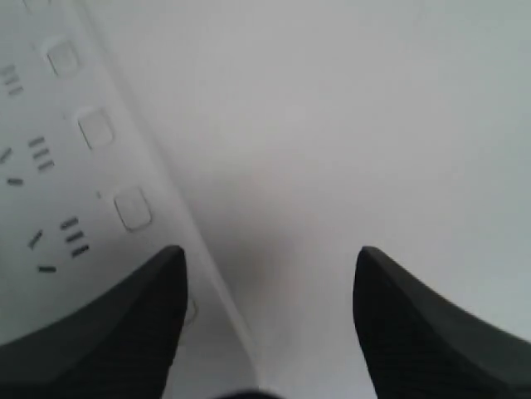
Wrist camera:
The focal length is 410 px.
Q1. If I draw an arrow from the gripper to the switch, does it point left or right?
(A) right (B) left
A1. B

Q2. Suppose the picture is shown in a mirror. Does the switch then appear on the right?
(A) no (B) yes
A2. B

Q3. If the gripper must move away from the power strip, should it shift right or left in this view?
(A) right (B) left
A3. A

